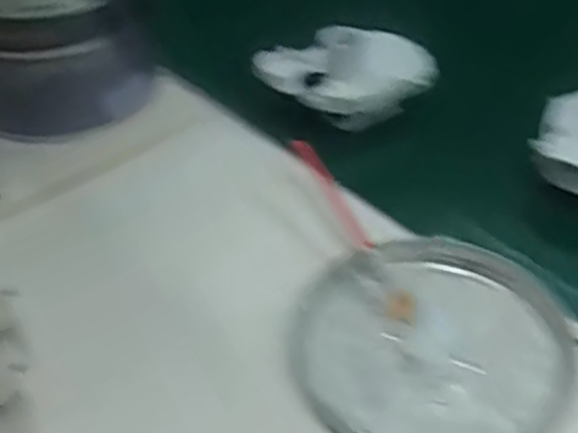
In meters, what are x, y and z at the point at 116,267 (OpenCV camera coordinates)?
(-0.111, 0.033, 0.504)

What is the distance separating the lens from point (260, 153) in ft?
1.594

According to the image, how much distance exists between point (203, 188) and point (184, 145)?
0.031 meters

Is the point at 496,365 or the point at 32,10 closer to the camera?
the point at 496,365

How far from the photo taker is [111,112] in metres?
0.501

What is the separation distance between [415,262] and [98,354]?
0.243 metres

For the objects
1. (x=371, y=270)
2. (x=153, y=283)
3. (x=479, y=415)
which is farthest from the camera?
(x=153, y=283)

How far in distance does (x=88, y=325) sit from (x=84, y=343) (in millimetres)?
15

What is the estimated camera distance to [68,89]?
474 millimetres

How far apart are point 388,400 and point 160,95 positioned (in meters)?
0.260

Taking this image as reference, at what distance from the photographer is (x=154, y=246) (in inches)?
19.83

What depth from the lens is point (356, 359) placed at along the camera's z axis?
374 mm

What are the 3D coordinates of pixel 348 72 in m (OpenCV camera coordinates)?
(0.037, -0.091, 0.497)

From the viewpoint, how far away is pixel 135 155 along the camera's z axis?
1.557 ft

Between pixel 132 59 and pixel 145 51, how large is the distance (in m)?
0.011

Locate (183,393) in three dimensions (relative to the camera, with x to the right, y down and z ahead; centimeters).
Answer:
(-7.5, 12.6, 55.5)

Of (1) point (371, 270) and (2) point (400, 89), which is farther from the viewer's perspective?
(2) point (400, 89)

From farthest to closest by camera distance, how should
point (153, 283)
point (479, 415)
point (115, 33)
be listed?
point (153, 283), point (115, 33), point (479, 415)

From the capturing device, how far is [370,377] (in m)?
0.367

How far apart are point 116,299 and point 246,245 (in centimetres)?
9.3

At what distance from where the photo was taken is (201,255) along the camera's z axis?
51.6cm

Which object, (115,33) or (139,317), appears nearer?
(115,33)

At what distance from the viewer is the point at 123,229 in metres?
0.486
